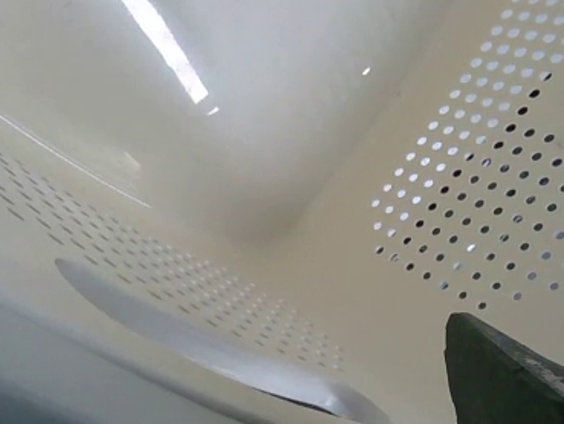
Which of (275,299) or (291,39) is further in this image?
(291,39)

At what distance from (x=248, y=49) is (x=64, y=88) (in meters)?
0.09

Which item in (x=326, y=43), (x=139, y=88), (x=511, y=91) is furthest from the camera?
(x=326, y=43)

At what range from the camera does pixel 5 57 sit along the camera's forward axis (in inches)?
8.71

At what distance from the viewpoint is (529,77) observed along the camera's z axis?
0.900ft

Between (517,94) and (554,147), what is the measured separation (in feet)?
0.13

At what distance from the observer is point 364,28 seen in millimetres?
312

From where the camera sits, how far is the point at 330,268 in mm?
274

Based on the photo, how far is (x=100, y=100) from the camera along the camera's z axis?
0.25 m

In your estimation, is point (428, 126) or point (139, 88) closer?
point (139, 88)

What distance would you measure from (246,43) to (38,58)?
0.09 metres

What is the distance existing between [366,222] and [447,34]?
11.9cm

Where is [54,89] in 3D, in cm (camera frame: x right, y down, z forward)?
(-8.9, -4.7, 23.5)

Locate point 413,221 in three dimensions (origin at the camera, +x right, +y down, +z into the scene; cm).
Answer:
(5.9, 0.4, 26.7)

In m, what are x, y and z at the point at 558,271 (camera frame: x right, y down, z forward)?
(0.101, 0.022, 0.216)

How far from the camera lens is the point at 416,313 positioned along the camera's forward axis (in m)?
0.24

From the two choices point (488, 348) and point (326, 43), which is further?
point (326, 43)

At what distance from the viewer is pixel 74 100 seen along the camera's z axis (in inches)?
9.45

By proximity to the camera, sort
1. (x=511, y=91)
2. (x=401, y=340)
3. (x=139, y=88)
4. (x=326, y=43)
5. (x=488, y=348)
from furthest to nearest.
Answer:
(x=326, y=43) > (x=511, y=91) > (x=139, y=88) > (x=401, y=340) > (x=488, y=348)

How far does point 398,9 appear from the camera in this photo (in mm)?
320

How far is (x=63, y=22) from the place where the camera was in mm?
229

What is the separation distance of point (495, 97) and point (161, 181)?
0.16 meters

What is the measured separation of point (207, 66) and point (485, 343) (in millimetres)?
193
